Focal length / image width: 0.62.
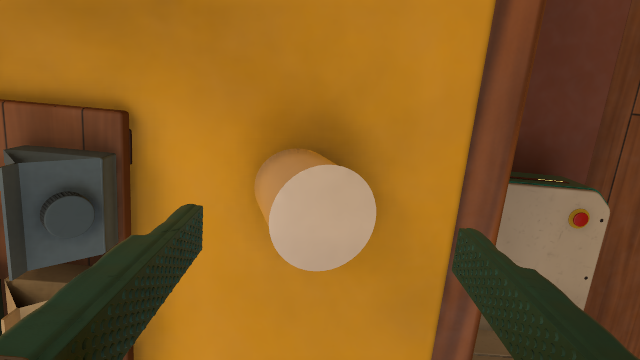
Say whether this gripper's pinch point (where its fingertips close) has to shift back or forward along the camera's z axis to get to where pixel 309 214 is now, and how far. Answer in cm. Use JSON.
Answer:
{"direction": "forward", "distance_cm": 6.2}

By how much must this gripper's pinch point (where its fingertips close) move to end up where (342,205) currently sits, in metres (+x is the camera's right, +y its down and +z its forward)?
(0.010, -0.013, 0.067)

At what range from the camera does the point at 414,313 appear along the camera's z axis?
0.369m

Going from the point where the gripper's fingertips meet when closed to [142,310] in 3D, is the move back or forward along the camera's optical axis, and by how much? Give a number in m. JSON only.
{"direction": "back", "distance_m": 0.070}

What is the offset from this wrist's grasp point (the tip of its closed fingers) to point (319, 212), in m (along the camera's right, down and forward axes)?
(-0.005, -0.008, 0.063)

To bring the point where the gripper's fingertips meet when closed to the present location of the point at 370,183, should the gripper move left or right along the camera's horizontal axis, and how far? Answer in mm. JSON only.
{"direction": "right", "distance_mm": 38}

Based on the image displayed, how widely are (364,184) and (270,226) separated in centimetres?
6.9

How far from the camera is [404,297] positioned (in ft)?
1.197

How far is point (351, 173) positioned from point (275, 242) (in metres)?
0.068

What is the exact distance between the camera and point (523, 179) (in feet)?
3.092

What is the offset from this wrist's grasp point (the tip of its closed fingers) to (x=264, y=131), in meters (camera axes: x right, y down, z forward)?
(-0.050, -0.070, 0.123)

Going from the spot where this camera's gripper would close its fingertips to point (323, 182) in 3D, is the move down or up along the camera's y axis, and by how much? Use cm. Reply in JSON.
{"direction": "up", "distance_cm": 2.8}

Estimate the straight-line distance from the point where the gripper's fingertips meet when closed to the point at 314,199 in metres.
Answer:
0.063

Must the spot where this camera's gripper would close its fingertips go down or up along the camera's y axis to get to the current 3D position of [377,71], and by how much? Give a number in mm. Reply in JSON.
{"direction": "up", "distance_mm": 116}

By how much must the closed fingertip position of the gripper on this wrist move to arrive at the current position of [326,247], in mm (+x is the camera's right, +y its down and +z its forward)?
(0, 17, 72)

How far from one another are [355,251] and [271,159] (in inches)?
4.01

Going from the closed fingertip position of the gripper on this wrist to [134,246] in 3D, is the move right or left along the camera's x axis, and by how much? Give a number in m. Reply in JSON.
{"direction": "left", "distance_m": 0.072}

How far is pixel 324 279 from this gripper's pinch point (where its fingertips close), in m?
0.165

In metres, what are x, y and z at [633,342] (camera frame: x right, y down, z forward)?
(0.968, 0.502, 1.245)

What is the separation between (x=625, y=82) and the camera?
1061 mm
